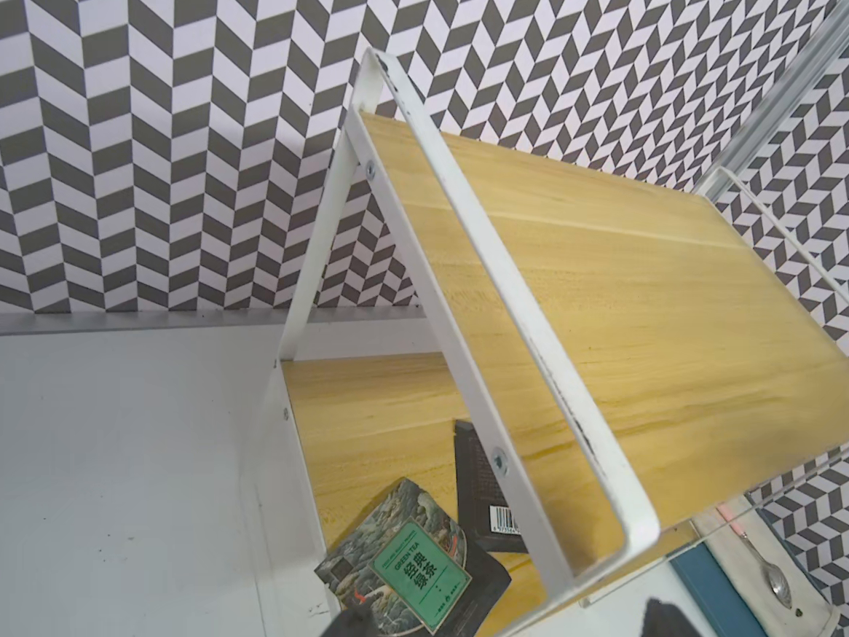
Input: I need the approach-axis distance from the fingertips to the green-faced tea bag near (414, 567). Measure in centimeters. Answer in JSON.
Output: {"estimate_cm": 12.2}
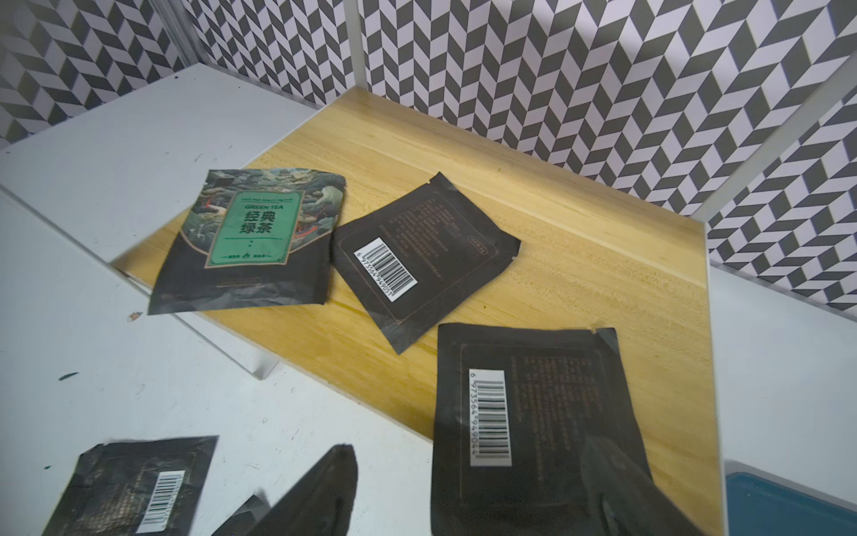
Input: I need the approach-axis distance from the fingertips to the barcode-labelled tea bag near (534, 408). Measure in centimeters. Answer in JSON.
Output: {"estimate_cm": 3.2}
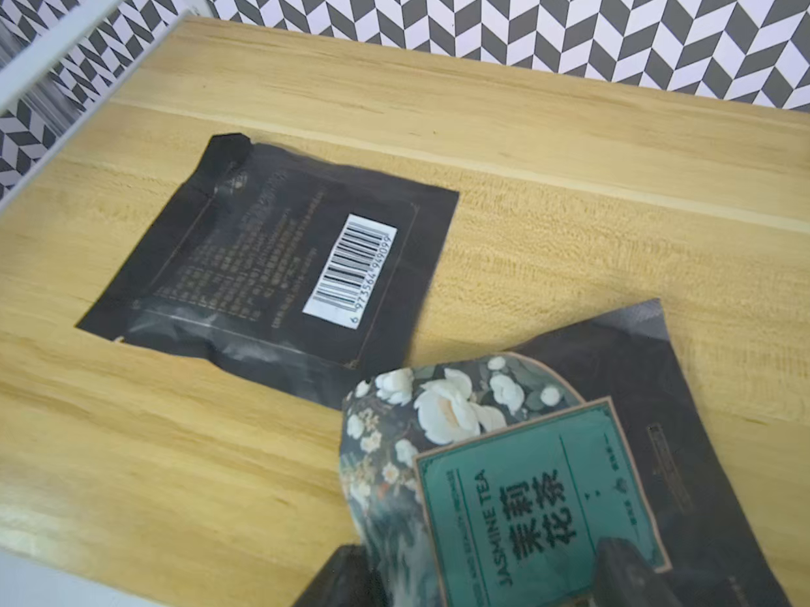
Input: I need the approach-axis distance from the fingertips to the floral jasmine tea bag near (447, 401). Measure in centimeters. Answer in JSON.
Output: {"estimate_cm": 0.9}
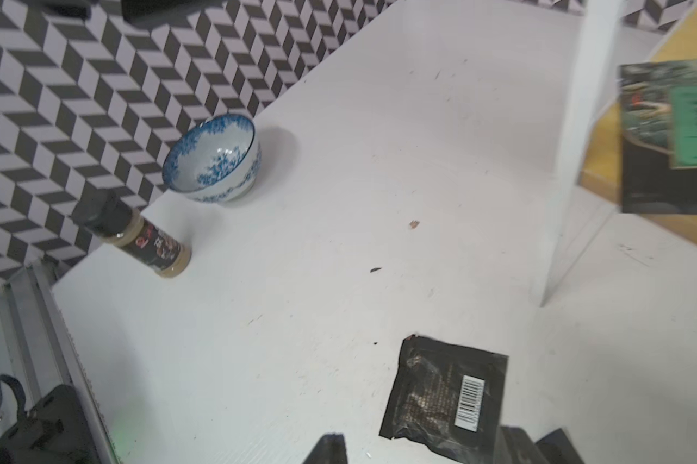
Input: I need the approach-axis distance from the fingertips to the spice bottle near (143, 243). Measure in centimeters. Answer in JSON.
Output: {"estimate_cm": 25.1}
